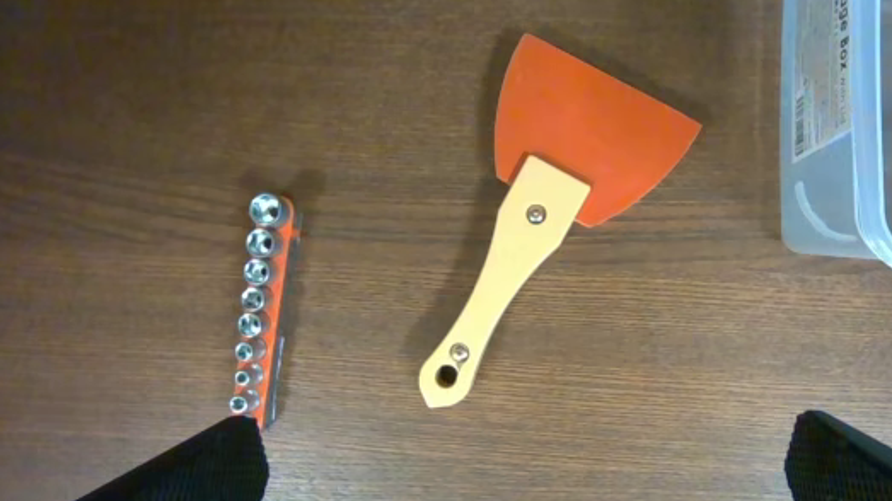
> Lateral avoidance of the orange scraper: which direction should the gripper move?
left
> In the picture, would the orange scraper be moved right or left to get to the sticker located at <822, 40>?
right
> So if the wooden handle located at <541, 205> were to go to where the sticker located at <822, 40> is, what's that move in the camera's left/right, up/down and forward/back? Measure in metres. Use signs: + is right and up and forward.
[0.111, 0.063, -0.047]
